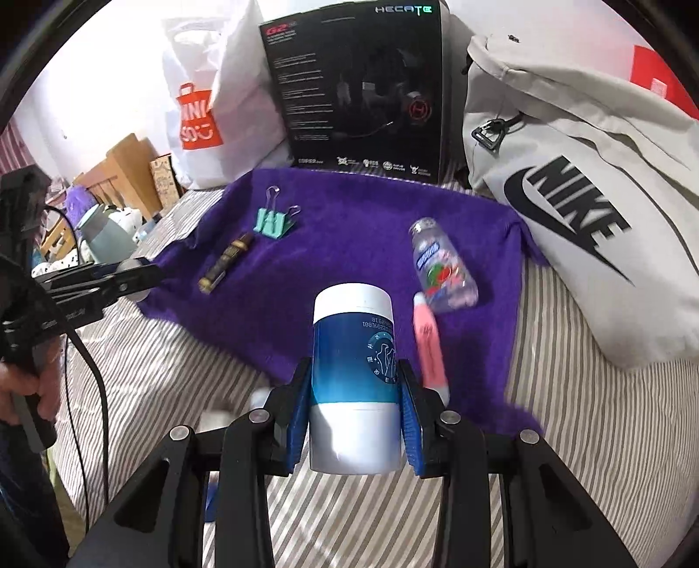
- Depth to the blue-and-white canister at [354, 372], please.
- about 9.2cm
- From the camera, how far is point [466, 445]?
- about 6.2cm
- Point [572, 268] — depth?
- about 16.6cm
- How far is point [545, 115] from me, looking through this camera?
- about 15.4cm
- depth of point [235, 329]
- about 21.6cm
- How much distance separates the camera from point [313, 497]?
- about 14.1cm
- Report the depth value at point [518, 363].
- about 17.4cm
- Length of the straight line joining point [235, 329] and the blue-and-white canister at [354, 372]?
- about 16.1cm
